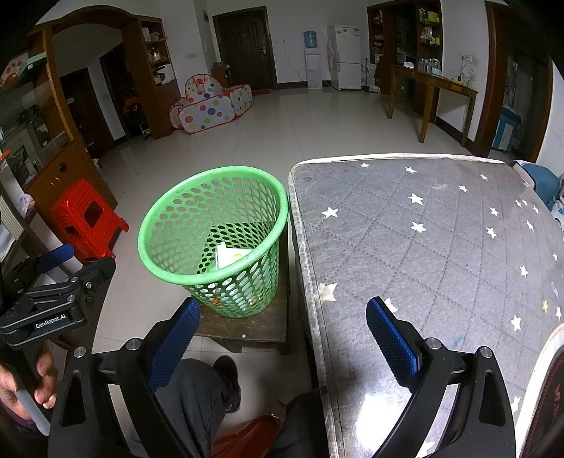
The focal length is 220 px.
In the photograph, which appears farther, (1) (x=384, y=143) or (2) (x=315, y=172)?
(1) (x=384, y=143)

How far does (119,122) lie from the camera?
9.523 ft

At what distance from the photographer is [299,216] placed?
0.919 feet

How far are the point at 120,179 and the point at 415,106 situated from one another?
14.216ft

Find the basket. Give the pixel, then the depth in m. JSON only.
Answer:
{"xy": [169, 254], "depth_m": 0.388}

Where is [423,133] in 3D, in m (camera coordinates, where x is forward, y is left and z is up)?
(1.707, -1.470, 1.106)

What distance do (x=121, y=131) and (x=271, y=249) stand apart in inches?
186.14

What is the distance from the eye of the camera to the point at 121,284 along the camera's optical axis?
104.5 cm

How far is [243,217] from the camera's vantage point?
1.635ft

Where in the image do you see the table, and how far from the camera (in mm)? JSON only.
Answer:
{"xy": [423, 240], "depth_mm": 230}

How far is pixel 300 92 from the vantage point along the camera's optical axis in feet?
11.164

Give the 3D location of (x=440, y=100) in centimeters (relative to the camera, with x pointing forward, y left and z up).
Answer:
(188.3, -215.1, 188.5)

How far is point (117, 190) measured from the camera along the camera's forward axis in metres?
1.851

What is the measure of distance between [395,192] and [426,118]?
2.132 m

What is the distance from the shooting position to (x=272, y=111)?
2675 millimetres

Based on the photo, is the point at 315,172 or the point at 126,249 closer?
the point at 315,172

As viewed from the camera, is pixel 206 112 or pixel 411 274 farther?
pixel 206 112

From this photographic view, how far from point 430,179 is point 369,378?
1.095 ft

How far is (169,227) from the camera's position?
40.1 centimetres
